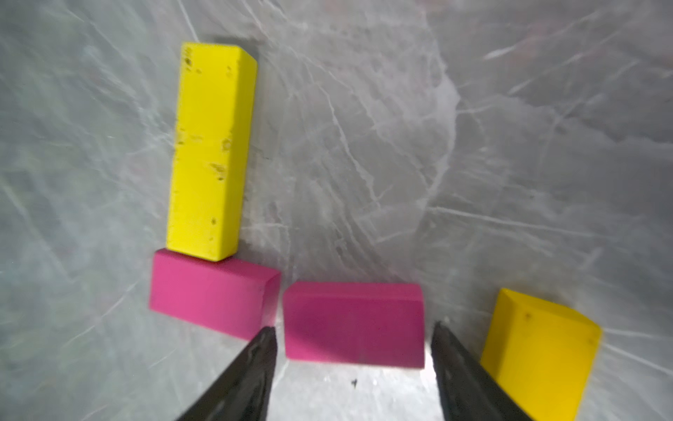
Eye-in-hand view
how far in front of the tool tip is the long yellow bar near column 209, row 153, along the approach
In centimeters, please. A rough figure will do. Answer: About 4cm
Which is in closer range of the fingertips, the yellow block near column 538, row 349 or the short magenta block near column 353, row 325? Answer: The short magenta block
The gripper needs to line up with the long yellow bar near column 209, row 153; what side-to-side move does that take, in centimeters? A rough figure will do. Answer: Left 6cm
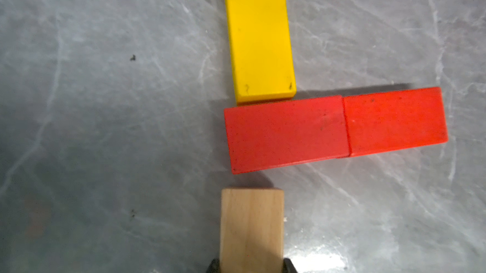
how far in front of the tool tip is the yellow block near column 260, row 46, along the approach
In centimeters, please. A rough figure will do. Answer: About 4cm
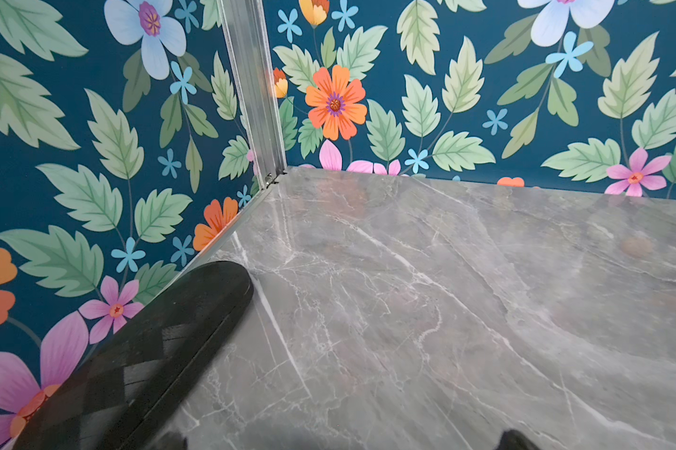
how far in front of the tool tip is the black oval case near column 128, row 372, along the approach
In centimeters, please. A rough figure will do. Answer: About 7cm
